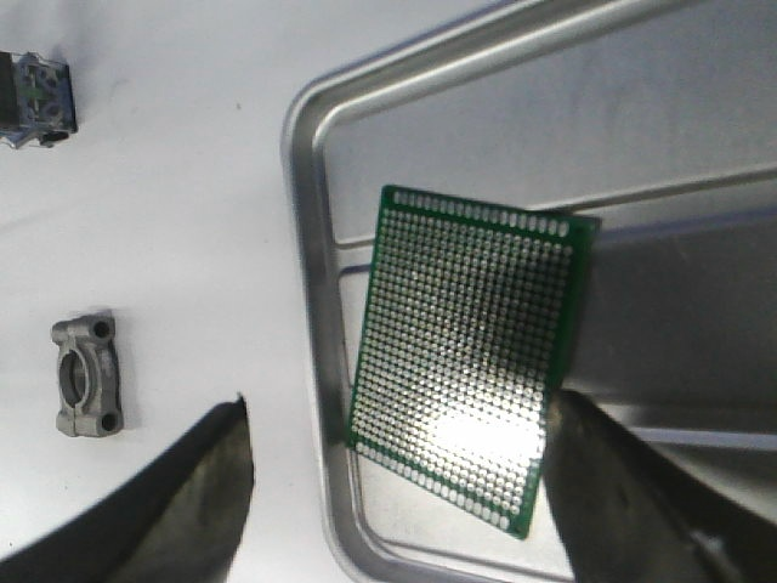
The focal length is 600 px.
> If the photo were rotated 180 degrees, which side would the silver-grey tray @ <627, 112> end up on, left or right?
left
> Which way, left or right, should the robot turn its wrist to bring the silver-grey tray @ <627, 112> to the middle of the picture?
right
